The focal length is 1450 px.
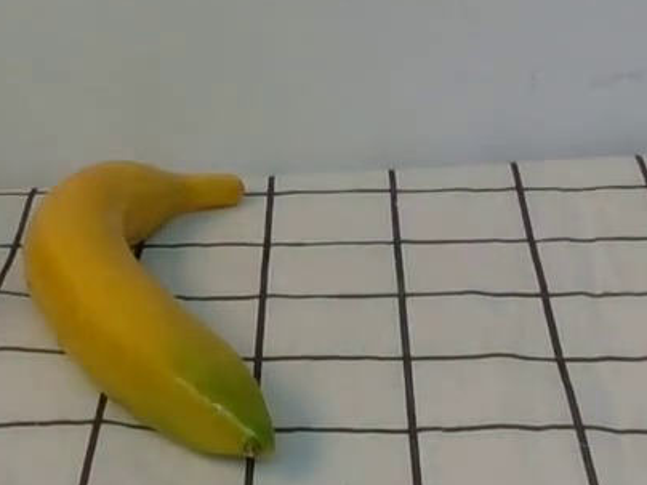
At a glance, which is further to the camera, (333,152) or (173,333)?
(333,152)

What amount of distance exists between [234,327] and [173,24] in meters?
0.137

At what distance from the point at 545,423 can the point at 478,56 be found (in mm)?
190

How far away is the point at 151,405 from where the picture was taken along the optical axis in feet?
1.404

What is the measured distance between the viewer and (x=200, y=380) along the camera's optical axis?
42.0 cm

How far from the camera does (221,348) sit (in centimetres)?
43.6

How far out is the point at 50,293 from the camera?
0.474 m

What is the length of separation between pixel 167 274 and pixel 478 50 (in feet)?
0.499

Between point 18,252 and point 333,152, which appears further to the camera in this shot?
point 333,152

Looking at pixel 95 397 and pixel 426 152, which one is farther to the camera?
pixel 426 152

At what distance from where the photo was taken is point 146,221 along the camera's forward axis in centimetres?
54.6

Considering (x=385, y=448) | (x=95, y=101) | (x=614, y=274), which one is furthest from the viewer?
(x=95, y=101)

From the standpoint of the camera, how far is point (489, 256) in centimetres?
53.5

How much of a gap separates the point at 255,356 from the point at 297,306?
0.114ft

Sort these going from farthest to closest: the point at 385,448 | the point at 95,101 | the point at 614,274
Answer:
the point at 95,101
the point at 614,274
the point at 385,448

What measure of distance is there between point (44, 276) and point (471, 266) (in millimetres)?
154

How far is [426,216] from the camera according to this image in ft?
1.857

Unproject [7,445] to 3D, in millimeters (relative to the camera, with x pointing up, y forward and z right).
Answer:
(-62, 435, -97)

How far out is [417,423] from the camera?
442mm

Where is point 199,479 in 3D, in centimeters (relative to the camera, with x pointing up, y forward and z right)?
(-6.9, 41.8, -3.6)

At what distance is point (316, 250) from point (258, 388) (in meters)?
0.126

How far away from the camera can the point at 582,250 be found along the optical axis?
1.765ft

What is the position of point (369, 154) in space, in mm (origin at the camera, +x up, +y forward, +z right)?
(35, 600, 18)
